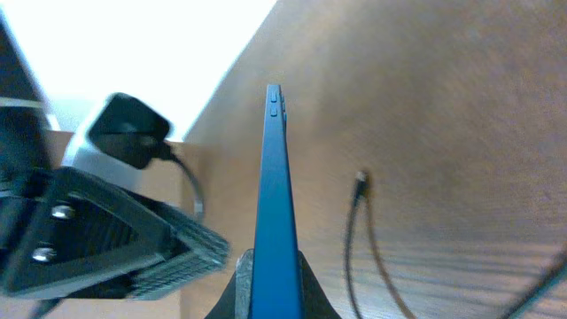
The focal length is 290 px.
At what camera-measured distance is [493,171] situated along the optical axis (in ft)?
0.58

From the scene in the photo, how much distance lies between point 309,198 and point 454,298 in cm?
17.7

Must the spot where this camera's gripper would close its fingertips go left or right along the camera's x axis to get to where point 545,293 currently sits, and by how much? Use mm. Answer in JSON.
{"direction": "right", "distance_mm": 139}

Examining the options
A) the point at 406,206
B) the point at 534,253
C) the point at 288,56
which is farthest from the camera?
the point at 288,56

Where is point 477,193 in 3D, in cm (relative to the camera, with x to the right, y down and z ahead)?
(12.6, 2.2, 18.2)

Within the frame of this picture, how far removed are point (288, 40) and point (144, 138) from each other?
0.28m

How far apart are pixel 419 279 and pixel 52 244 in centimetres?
23.1

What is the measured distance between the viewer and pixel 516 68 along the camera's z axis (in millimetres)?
169

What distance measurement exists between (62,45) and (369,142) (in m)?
0.59

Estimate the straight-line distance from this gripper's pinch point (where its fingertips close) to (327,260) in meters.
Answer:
0.23

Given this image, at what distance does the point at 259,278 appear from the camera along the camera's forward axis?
0.07m

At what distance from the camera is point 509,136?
170 millimetres

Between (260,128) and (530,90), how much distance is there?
0.35 m

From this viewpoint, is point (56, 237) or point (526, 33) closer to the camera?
point (56, 237)

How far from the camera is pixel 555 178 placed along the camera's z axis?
150 millimetres

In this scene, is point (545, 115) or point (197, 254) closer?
point (197, 254)

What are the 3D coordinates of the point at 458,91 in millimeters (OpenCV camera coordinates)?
(123, -46, 198)

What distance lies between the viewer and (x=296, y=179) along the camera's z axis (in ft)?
1.21

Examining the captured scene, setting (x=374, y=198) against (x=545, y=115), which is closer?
(x=545, y=115)

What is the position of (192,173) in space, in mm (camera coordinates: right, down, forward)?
(-261, 43, 849)

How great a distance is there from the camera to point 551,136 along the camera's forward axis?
0.503 feet

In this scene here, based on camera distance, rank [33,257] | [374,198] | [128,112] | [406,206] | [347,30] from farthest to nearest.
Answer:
[347,30] > [374,198] > [406,206] > [128,112] > [33,257]

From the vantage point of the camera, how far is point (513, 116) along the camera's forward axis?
16.9 centimetres

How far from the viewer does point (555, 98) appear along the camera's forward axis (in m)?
0.15

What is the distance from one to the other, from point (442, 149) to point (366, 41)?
0.440 ft

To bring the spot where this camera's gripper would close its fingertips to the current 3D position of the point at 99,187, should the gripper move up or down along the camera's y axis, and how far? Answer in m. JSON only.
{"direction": "up", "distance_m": 0.021}

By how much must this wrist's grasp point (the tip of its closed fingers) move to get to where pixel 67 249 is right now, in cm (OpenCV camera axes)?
(-10.3, 0.9, 4.3)
